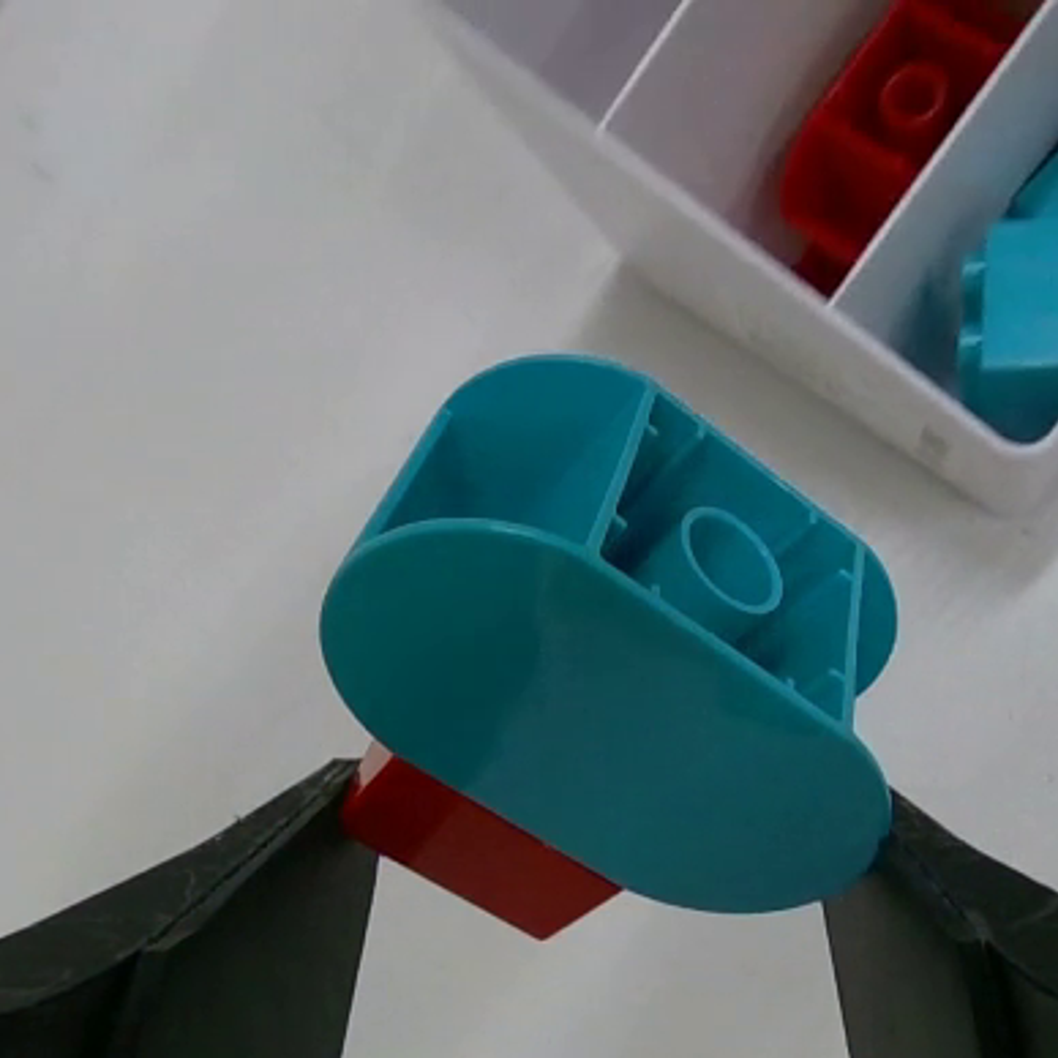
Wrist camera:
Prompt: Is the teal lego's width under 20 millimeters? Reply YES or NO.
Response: NO.

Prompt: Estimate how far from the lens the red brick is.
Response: 232 millimeters.

